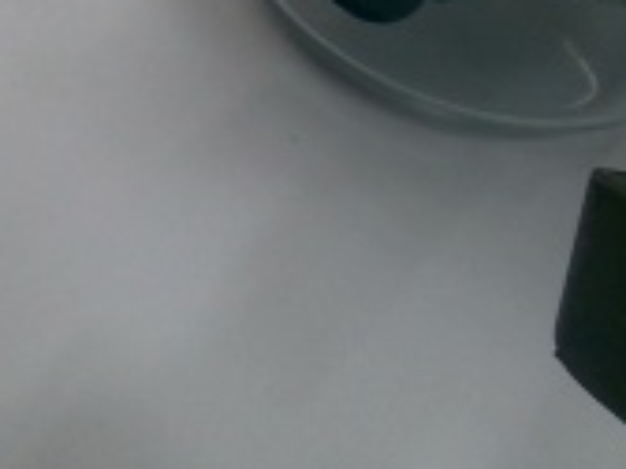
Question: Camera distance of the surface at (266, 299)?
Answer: approximately 159 millimetres

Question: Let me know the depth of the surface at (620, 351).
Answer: approximately 97 millimetres

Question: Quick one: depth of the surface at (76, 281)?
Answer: approximately 150 millimetres

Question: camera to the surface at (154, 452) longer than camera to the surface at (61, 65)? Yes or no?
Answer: no

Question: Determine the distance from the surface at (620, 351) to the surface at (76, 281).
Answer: approximately 94 millimetres

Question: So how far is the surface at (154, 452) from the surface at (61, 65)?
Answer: approximately 91 millimetres

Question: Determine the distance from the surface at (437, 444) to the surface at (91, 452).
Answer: approximately 62 millimetres

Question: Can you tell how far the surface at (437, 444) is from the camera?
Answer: approximately 153 millimetres

